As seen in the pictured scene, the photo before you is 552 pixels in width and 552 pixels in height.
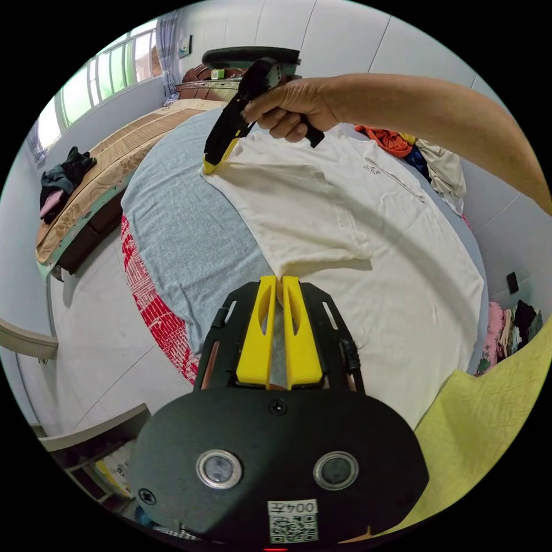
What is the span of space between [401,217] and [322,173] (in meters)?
0.26

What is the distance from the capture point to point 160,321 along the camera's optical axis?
0.21 meters

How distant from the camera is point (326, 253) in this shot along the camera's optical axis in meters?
0.28

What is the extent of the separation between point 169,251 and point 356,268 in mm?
343

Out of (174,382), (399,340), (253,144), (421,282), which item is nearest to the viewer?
(174,382)

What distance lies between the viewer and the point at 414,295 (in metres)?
0.29

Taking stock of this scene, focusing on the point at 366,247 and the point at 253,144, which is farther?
the point at 253,144

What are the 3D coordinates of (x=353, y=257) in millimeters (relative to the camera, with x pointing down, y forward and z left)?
(-47, 285, -142)

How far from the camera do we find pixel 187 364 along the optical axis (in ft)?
0.65

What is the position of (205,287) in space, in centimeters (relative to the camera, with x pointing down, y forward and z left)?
(0.8, 23.7, 11.4)

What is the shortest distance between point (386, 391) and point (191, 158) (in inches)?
28.06

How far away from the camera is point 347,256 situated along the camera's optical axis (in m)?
0.28

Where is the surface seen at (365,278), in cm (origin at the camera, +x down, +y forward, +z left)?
(-0.7, 27.7, -16.1)

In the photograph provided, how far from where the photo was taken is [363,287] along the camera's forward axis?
0.27 metres

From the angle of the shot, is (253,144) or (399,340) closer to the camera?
(399,340)

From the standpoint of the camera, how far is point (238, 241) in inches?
10.67

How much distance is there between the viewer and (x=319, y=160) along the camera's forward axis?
1.303 feet

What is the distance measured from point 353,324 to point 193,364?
256 millimetres

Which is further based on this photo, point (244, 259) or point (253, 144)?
point (253, 144)

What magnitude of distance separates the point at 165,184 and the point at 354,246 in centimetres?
45.5

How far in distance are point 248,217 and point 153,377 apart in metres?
0.32

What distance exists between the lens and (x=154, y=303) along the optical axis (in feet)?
0.71

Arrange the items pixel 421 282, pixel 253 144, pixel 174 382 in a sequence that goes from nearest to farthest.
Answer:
pixel 174 382 < pixel 421 282 < pixel 253 144
